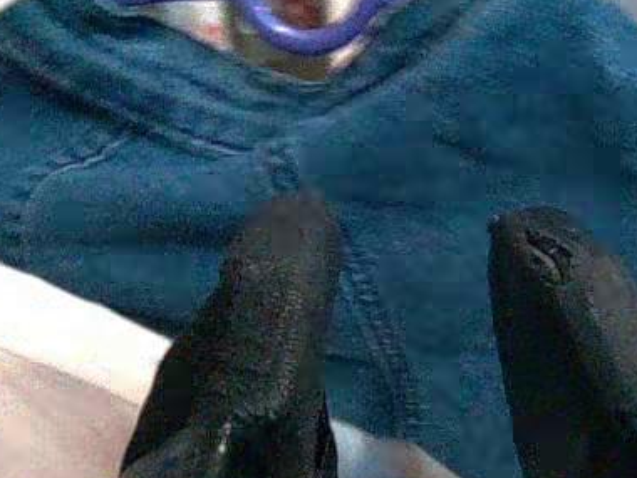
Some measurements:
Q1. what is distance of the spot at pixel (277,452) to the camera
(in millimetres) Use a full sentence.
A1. The spot at pixel (277,452) has a depth from the camera of 65 millimetres.

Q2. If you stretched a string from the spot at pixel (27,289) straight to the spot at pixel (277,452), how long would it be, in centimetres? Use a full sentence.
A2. In the real scene, the spot at pixel (27,289) and the spot at pixel (277,452) are separated by 9.1 centimetres, point to point.

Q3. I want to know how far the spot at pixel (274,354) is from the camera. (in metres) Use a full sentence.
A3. The z-distance from the camera to the spot at pixel (274,354) is 0.066 metres.

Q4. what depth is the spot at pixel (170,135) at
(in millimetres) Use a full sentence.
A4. Seen from the camera, the spot at pixel (170,135) lies at a depth of 158 millimetres.

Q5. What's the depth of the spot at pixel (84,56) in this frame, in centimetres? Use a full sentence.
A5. The distance from the camera to the spot at pixel (84,56) is 16.1 centimetres.

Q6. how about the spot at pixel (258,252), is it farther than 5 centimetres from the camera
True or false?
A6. True

